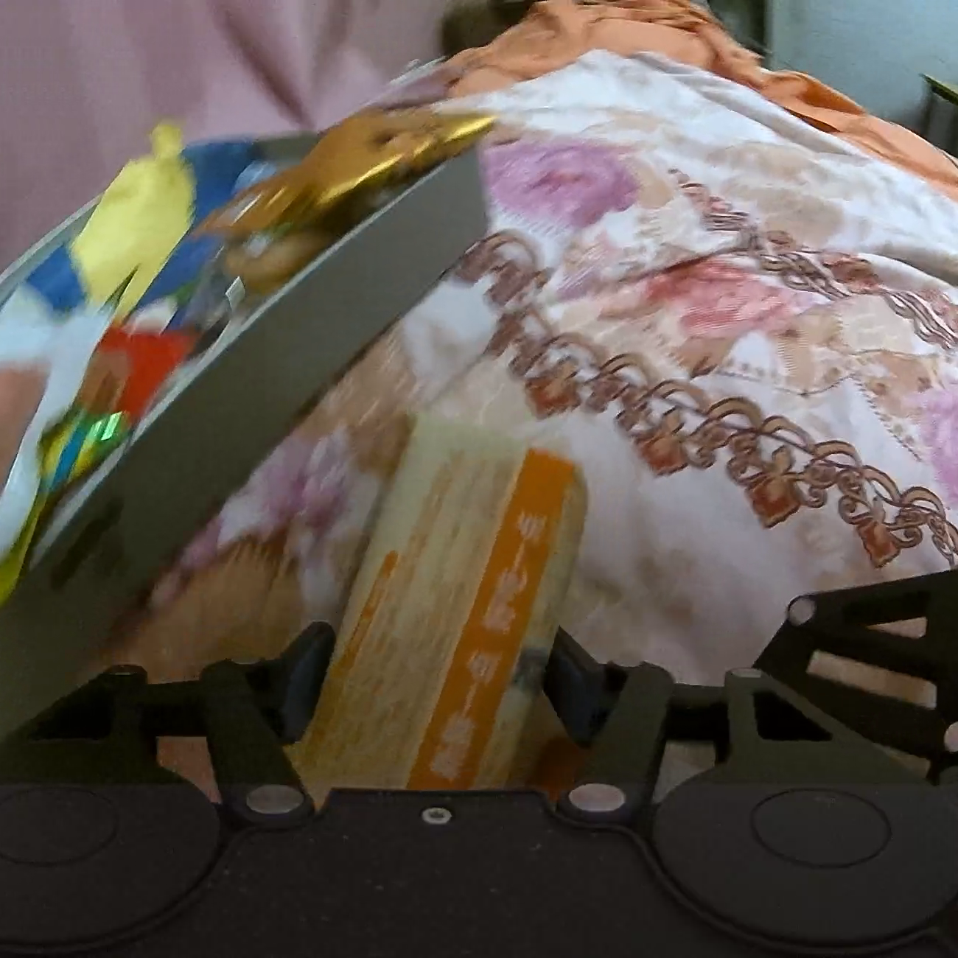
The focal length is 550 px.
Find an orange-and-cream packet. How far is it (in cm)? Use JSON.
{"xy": [432, 683], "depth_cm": 11.0}
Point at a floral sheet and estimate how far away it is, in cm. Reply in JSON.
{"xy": [768, 340], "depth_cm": 21.7}
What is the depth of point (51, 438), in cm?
9.3
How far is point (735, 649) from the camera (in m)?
0.164
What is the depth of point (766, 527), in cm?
18.0
